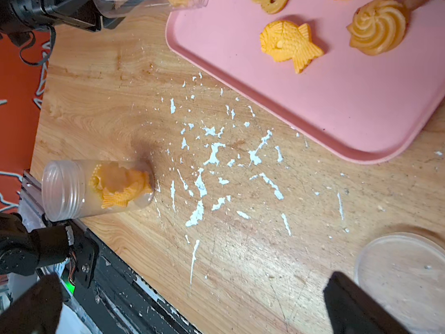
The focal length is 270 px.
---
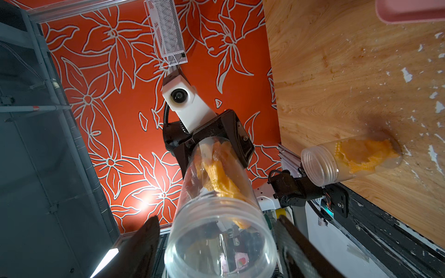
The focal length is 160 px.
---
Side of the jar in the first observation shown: left.
